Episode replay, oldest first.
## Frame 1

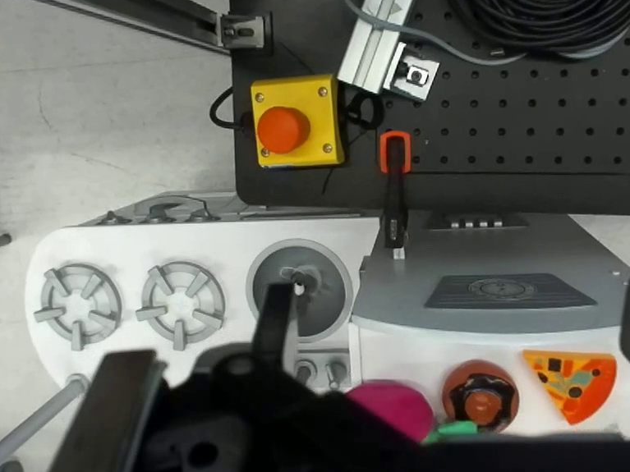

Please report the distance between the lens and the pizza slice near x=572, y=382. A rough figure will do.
Looks like 46cm.
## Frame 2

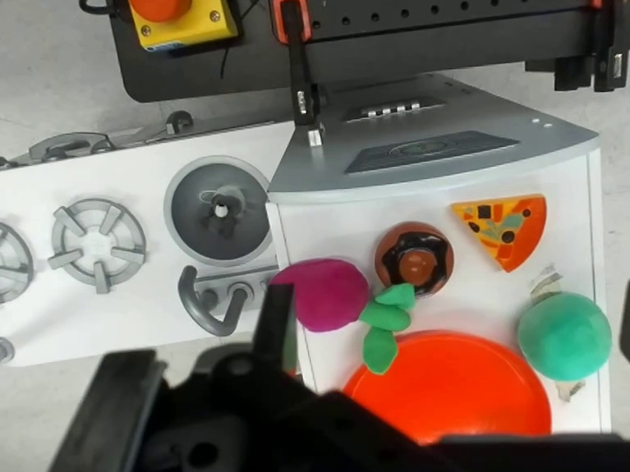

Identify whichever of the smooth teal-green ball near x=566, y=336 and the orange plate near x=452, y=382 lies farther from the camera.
The farther one is the orange plate.
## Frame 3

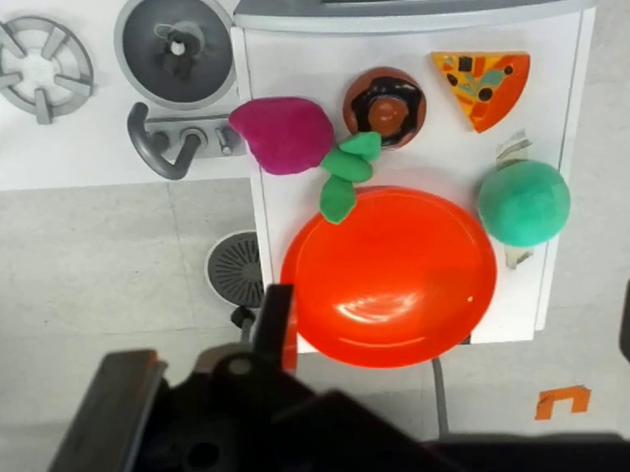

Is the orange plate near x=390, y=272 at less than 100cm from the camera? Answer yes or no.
yes
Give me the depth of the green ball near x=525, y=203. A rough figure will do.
I'd estimate 44cm.
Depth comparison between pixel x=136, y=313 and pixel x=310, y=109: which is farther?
My answer is pixel x=136, y=313.
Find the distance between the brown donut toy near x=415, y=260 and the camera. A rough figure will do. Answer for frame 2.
That's 45cm.
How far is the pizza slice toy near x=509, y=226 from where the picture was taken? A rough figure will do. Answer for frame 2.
I'd estimate 45cm.
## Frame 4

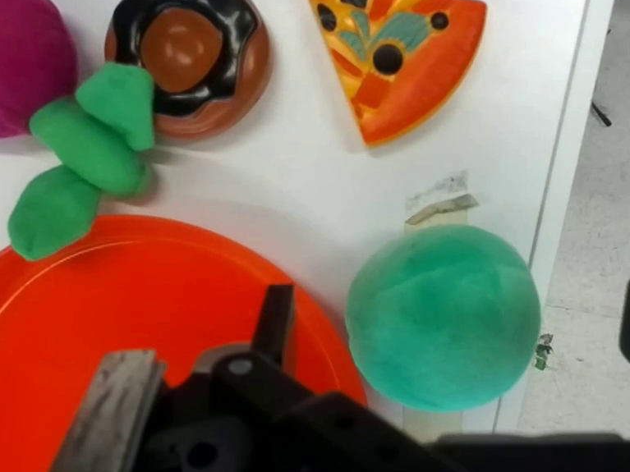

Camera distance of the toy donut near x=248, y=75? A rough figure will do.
The toy donut near x=248, y=75 sits about 22cm away.
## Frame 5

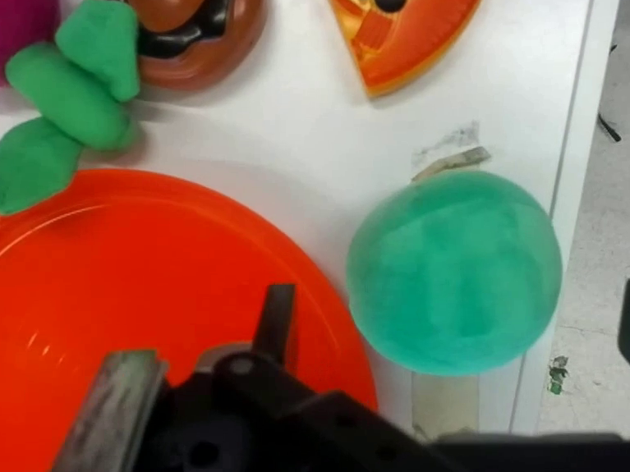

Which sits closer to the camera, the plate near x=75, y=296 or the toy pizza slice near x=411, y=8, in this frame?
Looks like the toy pizza slice.
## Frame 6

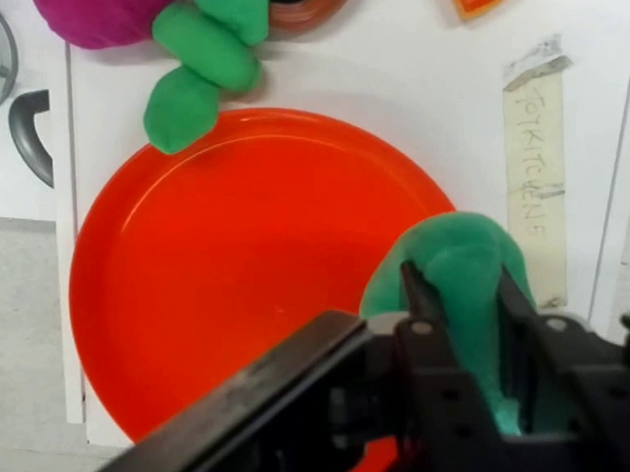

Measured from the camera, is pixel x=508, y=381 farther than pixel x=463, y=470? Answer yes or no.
yes
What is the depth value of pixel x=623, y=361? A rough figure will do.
About 12cm from the camera.
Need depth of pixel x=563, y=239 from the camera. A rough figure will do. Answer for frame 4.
105cm or so.
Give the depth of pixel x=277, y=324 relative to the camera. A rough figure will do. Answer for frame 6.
Around 29cm.
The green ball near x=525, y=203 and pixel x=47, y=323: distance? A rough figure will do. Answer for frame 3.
Around 151cm.
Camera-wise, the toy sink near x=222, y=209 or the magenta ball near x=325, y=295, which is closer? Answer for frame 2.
Looks like the magenta ball.
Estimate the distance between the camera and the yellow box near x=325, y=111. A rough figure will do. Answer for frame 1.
Somewhere near 52cm.
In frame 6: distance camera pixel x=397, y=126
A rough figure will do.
It's roughly 26cm from the lens.
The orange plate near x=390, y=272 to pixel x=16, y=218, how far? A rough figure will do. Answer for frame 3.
Just about 124cm.
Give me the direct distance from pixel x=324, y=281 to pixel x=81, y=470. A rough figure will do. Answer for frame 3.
They're about 45cm apart.
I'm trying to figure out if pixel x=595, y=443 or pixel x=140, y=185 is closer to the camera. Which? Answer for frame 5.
Pretty sure it's pixel x=595, y=443.
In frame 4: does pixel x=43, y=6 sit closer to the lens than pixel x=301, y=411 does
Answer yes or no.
no
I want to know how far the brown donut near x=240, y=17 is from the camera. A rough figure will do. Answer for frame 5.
It's about 20cm away.
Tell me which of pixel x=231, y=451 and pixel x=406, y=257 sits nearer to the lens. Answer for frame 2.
Should be pixel x=231, y=451.
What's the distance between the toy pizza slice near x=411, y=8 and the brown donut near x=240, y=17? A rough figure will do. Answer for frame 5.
My estimate is 6cm.
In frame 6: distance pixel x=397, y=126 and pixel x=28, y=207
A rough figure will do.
It's about 59cm.
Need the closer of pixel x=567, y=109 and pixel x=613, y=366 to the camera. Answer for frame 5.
Pixel x=567, y=109 is nearer.
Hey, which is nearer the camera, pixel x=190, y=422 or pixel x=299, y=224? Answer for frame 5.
That's pixel x=190, y=422.
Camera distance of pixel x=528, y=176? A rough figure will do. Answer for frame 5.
I'd say 21cm.
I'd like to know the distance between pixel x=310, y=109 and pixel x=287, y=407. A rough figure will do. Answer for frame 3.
Roughly 35cm in a straight line.
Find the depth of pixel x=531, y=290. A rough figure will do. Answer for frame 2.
Maybe 48cm.
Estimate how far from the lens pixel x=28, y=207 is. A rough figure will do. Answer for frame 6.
About 72cm.
